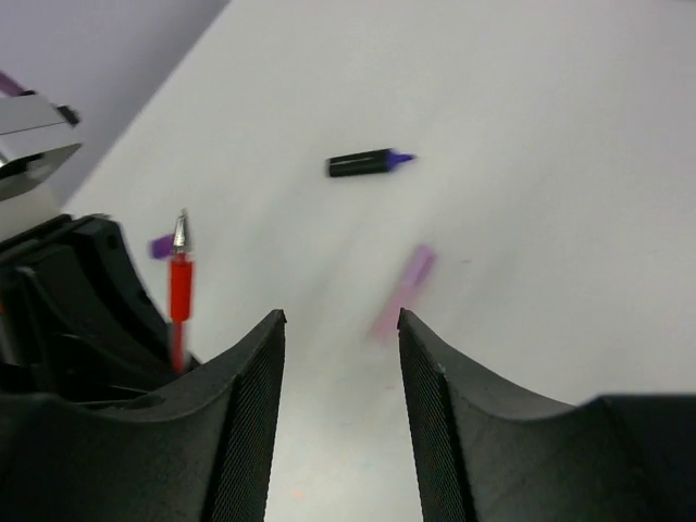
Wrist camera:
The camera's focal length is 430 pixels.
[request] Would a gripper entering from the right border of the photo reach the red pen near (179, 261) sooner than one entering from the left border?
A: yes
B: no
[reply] B: no
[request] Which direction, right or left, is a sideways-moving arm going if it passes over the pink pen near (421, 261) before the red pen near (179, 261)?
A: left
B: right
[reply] A: left
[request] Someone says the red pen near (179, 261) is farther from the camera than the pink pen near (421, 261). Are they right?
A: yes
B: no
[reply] B: no
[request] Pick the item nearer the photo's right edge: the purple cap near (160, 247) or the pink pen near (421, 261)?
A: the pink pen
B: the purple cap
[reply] A: the pink pen
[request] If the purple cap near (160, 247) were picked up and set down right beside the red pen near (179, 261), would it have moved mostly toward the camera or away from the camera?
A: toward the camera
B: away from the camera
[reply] A: toward the camera
